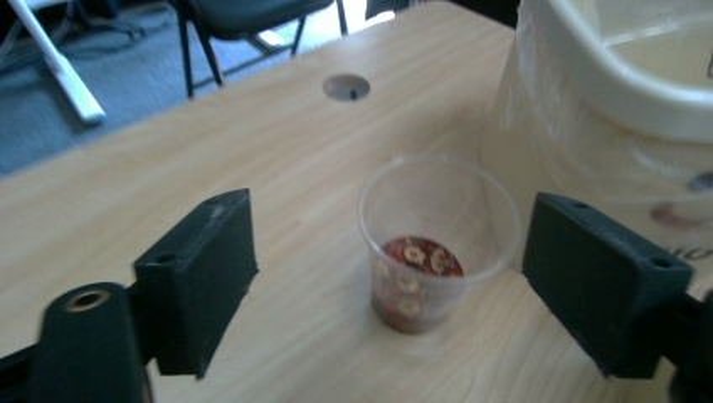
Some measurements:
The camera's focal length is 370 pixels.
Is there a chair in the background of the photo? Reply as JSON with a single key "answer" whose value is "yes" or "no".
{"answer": "yes"}
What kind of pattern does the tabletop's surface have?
Light wood grain
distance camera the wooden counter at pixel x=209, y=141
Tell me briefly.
Around 32.5 centimetres.
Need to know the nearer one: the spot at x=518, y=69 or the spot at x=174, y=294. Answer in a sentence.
That's the spot at x=174, y=294.
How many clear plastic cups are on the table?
There is one clear plastic cup on the table.
